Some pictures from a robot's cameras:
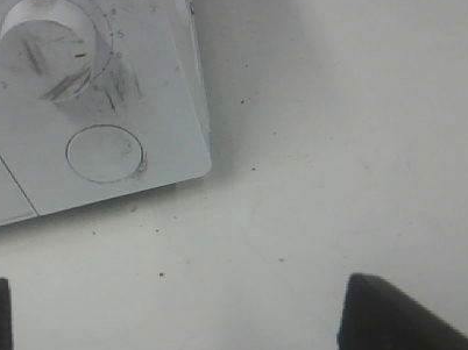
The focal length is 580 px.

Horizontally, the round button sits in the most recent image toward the left.
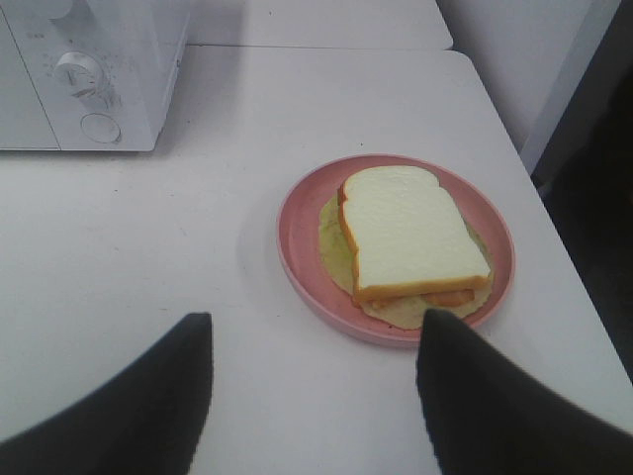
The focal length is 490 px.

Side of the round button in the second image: left.
